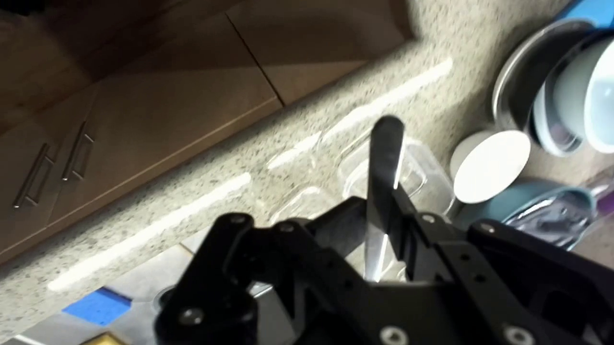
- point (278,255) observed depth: 11.6 centimeters
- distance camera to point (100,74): 106.9 centimeters
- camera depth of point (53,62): 101.9 centimeters
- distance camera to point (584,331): 9.9 centimeters
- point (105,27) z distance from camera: 100.8 centimeters
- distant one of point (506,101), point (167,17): point (167,17)
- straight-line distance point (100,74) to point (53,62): 11.7 centimeters
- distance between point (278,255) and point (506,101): 48.8 centimeters
